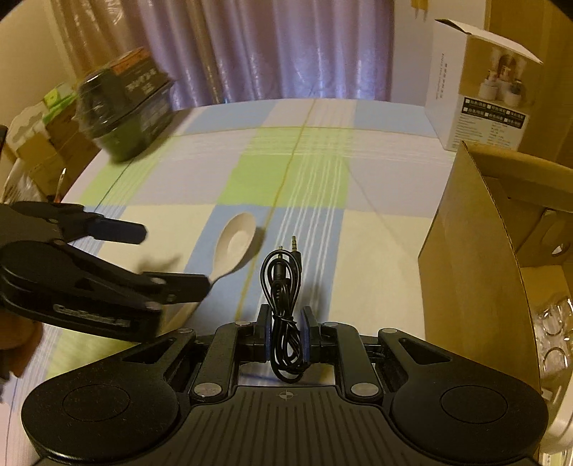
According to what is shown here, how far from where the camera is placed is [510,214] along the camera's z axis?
152 millimetres

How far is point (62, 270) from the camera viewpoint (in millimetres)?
93

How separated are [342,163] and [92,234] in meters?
0.282

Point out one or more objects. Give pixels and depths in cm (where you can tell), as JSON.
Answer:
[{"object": "coiled black audio cable", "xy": [283, 304]}, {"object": "brown cardboard box", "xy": [476, 258], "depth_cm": 11.1}]

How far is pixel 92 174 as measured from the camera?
401 mm

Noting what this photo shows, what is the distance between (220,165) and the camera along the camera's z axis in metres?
0.344

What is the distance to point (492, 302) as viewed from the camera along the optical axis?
0.092 meters

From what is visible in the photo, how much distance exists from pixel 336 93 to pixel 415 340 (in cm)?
136.0

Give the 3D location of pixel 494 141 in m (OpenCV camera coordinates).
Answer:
(0.299, -0.154, 0.275)

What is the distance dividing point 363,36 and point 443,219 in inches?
46.59

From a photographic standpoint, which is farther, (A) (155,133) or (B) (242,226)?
(A) (155,133)

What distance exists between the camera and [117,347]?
211 millimetres

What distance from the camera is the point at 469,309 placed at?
0.115m

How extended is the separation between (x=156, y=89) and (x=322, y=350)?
485mm

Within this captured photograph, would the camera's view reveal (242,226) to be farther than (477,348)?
Yes

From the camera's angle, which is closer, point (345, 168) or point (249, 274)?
point (249, 274)

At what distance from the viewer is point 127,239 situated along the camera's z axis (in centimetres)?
21.2

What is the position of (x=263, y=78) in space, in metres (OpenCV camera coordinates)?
(-0.106, -0.836, 1.127)
